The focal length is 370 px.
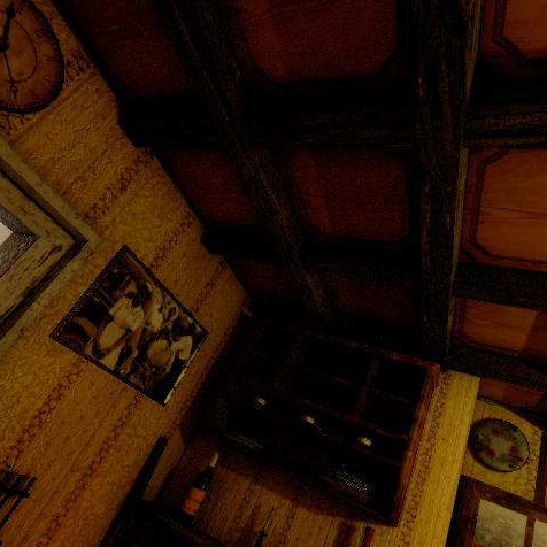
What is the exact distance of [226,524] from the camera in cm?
233

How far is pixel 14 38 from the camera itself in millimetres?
1549

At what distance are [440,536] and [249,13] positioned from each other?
8.66 feet

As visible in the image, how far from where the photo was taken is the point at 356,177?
5.46ft

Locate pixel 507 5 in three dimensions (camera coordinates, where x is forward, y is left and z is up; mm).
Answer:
(988, -617, 700)

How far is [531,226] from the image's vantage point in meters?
1.44

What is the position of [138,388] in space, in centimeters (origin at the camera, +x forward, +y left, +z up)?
(227, 83, -72)

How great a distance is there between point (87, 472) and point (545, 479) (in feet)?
9.63

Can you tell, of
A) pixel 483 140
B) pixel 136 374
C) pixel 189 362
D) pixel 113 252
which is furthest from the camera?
pixel 189 362

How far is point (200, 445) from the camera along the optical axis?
274cm

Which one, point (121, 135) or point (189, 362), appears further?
point (189, 362)

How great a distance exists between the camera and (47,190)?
1671 millimetres

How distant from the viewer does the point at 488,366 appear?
2.21 m

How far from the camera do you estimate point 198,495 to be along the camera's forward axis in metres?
2.37

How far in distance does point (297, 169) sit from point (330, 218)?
0.33 m

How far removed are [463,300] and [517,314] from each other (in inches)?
10.6

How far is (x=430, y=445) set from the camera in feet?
7.29

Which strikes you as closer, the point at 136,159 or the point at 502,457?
the point at 136,159

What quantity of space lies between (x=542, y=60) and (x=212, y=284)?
220 centimetres

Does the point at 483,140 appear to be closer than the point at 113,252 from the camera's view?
Yes

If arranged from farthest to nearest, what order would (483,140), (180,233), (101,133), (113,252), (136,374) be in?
(180,233) > (136,374) > (113,252) > (101,133) > (483,140)

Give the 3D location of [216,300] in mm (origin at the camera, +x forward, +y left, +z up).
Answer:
(2813, 424, -216)

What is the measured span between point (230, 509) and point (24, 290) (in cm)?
185
